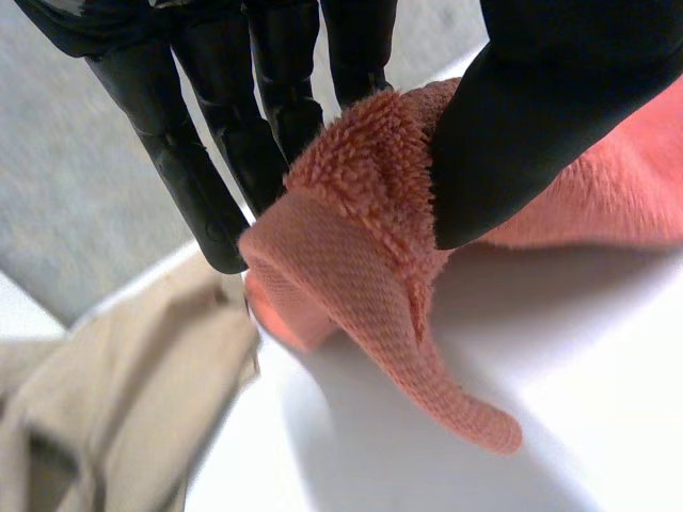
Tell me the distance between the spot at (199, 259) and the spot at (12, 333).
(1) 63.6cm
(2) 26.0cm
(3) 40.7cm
(3) 40.7cm
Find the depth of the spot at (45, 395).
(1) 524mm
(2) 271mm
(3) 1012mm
(2) 271mm
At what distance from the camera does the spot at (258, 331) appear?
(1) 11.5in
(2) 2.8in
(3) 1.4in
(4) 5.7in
(1) 11.5in
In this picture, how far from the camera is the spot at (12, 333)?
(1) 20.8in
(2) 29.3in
(1) 20.8in
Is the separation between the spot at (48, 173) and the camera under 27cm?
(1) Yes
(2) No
(2) No
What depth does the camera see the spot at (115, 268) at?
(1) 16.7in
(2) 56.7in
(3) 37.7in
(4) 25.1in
(4) 25.1in
